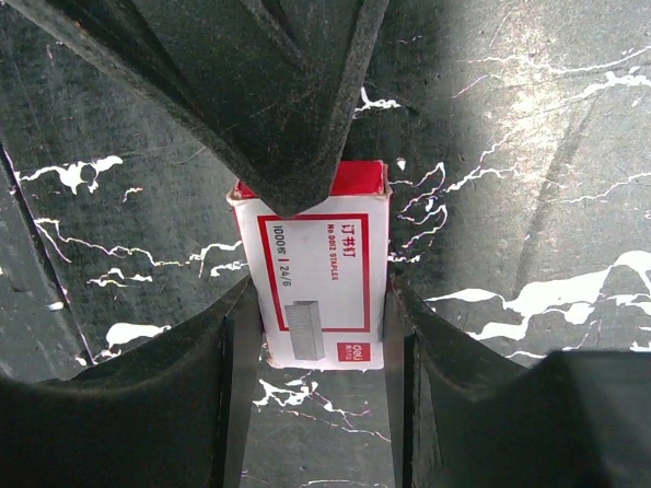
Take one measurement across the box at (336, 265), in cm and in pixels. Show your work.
True size ≈ 3.6 cm
Opposite edges: (248, 265), (386, 265)
Apparent size = 386 − 248 = 138 px
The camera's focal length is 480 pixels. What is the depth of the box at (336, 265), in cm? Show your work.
Depth = focal length × true size / apparent size = 480 × 3.6 / 138 = 12.5 cm
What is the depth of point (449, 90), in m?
0.134
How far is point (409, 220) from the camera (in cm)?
14.9
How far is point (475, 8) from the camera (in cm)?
12.6
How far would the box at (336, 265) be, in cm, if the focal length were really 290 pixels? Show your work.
Depth = focal length × true size / apparent size = 290 × 3.6 / 138 = 7.6 cm
